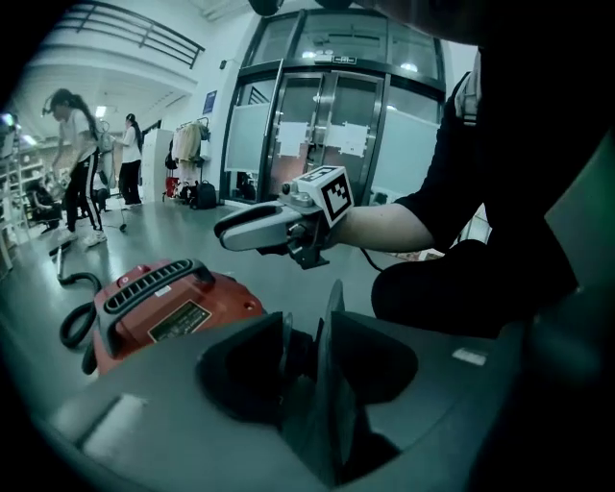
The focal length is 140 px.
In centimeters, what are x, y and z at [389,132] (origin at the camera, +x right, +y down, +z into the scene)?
(113.5, -153.3, 154.8)

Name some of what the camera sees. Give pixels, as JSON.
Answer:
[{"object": "thin dark sheet", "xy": [332, 405]}]

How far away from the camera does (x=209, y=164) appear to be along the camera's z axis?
7.000ft

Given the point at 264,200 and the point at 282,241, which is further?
the point at 264,200

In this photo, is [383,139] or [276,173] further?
[276,173]

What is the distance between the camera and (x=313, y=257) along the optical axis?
0.24 metres

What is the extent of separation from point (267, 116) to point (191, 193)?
5.831 feet

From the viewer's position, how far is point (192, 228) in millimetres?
1324

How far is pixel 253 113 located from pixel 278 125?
0.62 metres

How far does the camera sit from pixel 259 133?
6.589 feet

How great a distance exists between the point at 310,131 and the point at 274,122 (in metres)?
0.65

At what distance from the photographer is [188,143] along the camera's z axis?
5.123ft

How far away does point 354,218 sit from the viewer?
25.1 centimetres

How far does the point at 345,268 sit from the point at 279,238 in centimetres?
106.3

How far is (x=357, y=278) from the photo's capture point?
1087mm

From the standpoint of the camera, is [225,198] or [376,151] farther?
[225,198]

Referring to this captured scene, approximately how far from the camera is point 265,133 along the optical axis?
1894mm

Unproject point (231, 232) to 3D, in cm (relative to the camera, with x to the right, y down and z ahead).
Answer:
(-9.5, -1.4, 16.9)
